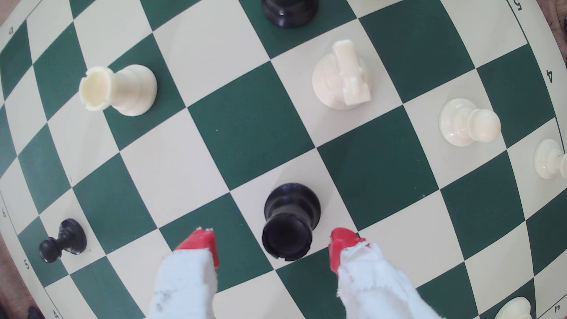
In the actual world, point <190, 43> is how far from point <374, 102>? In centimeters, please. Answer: A string stretched from point <190, 43> to point <374, 102> would measure 7.5 cm.
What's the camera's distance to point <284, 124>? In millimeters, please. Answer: The range from the camera to point <284, 124> is 134 mm.
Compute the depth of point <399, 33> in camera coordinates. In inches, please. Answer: Point <399, 33> sits 5.0 in from the camera.
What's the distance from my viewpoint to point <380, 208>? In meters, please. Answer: In this image, the depth of point <380, 208> is roughly 0.138 m.
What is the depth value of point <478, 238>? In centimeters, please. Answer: The depth of point <478, 238> is 13.8 cm.
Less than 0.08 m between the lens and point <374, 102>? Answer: No
